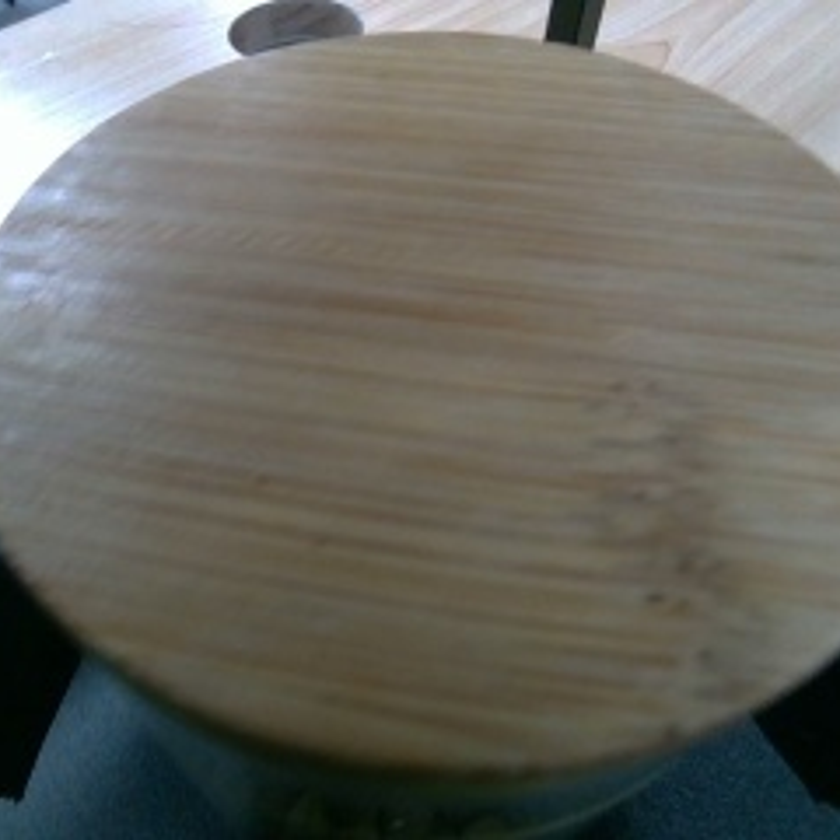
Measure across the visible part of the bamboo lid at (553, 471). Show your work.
Physical size: about 6.2 cm
Edges: (73, 151), (830, 656)
Apparent size = sqrt((830 - 73)^2 + (656 - 151)^2) = 910 px
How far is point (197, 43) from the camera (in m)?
0.28
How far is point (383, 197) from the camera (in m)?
0.06
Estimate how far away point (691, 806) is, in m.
0.10
